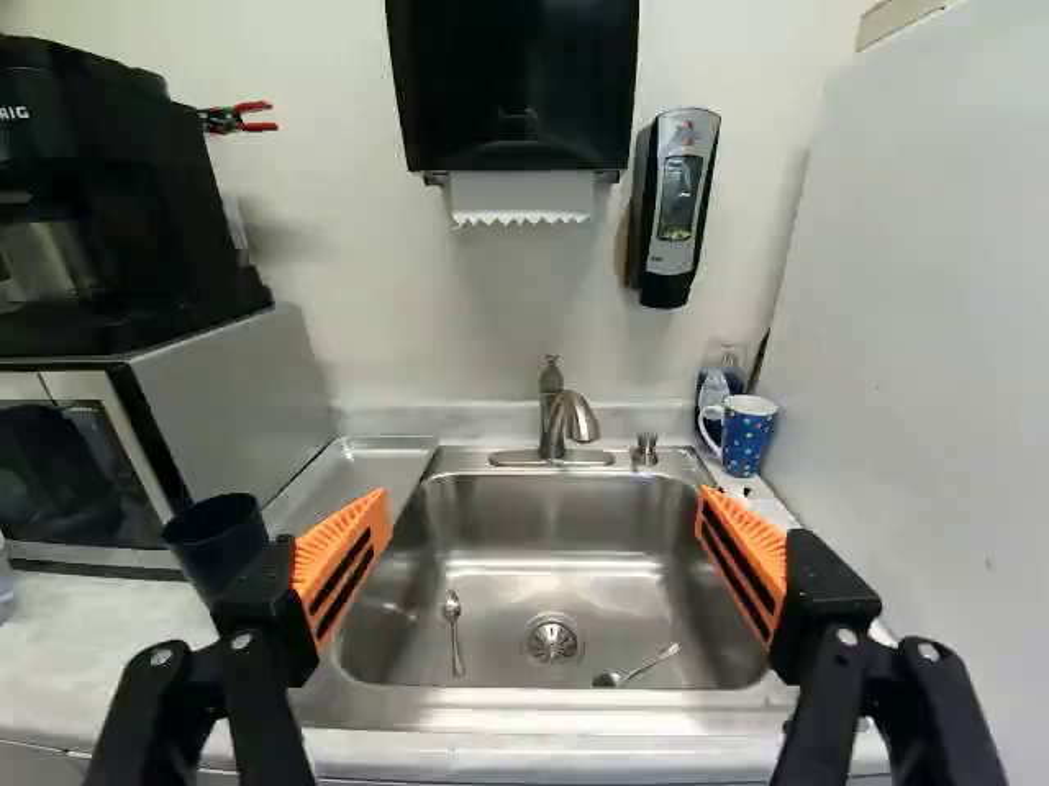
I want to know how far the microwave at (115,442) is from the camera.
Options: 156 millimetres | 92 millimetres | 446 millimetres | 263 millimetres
446 millimetres
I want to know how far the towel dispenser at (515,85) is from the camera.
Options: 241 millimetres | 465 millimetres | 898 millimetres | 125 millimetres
465 millimetres
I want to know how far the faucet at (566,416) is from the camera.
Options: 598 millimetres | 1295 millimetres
598 millimetres
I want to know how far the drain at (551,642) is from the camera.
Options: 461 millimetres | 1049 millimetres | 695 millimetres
695 millimetres
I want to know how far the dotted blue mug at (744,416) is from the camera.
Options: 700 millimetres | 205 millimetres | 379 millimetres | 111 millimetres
700 millimetres
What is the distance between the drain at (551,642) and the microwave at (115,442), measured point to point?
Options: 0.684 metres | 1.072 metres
0.684 metres
